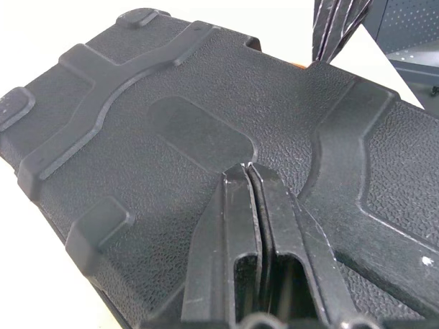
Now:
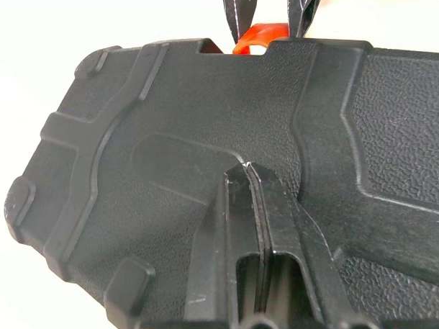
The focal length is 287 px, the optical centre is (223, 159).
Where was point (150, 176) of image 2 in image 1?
[162, 131]
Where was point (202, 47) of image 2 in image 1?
[250, 43]
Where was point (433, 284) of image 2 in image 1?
[400, 301]
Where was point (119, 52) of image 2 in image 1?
[169, 18]
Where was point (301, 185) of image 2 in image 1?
[306, 185]
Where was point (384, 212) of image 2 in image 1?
[375, 229]
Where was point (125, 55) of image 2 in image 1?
[174, 22]
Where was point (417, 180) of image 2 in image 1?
[410, 213]
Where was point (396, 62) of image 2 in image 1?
[418, 115]
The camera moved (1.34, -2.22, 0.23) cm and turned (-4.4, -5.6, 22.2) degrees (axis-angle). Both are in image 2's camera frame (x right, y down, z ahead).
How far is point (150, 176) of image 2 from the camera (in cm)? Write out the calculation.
In image 1: (162, 131)
Lens distortion: small
Without the rotation = (162, 131) rotated by (4.4, 5.6, -22.2) degrees = (180, 129)
Parallax in y = 129 - 176 = -47 px
Pixels from centre = 129 - 159 = -30 px
Depth = (focal length * move down - pixels from centre * move ahead) / parallax = (287 * (-2.22) - (-30) * 0.23) / (-47) = (-637.14 - (-6.9)) / (-47) = -630.24 / (-47) = 13.4 cm
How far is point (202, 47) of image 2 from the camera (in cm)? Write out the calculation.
In image 1: (250, 43)
Lens distortion: small
Without the rotation = (250, 43) rotated by (4.4, 5.6, -22.2) degrees = (227, 9)
Parallax in y = 9 - 47 = -38 px
Pixels from centre = 9 - 159 = -150 px
Depth = (focal length * move down - pixels from centre * move ahead) / parallax = (287 * (-2.22) - (-150) * 0.23) / (-38) = (-637.14 - (-34.5)) / (-38) = -602.64 / (-38) = 15.9 cm
